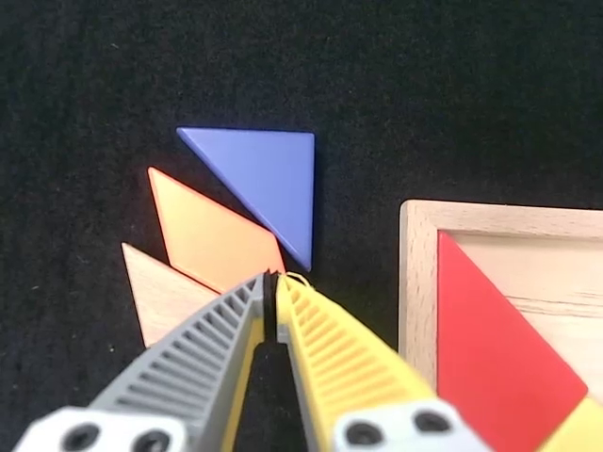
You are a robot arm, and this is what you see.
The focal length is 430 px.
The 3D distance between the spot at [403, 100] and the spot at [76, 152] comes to 4.7 in.
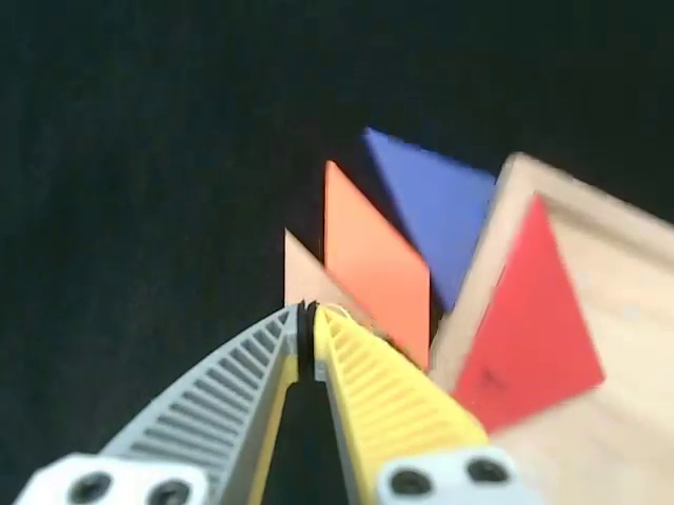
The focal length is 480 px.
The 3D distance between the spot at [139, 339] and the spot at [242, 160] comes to 2.7 in.
